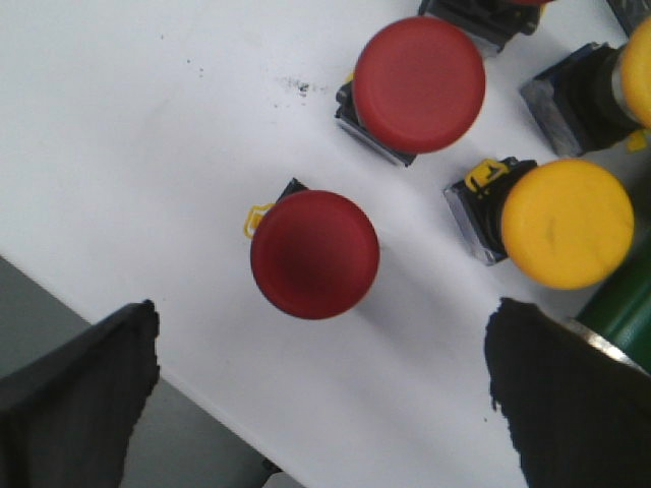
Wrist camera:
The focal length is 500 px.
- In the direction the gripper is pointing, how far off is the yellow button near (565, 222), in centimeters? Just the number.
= 4.0
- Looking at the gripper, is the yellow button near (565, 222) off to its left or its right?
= right
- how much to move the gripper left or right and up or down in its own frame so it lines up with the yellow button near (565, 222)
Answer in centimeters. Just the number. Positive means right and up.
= [7.0, 2.1]
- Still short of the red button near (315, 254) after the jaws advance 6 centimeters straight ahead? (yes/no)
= no
